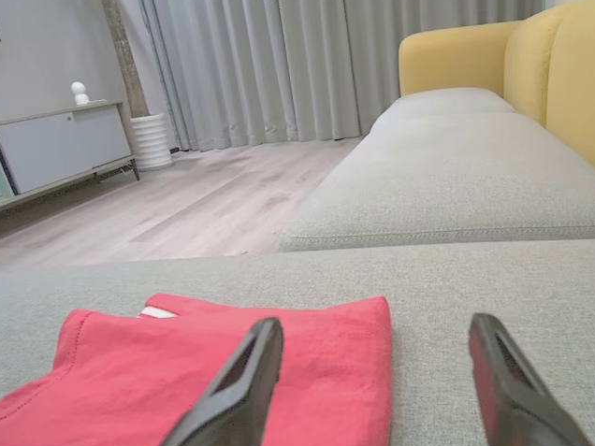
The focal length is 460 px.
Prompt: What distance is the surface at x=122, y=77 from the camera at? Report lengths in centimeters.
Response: 358.1 cm

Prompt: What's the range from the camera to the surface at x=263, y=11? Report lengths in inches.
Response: 143.5 in

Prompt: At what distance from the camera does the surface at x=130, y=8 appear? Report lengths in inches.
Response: 146.2 in

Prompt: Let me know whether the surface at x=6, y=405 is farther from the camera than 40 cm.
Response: nope

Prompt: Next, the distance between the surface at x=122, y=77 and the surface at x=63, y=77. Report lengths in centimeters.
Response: 51.6 cm

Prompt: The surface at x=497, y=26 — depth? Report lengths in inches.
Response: 100.1 in

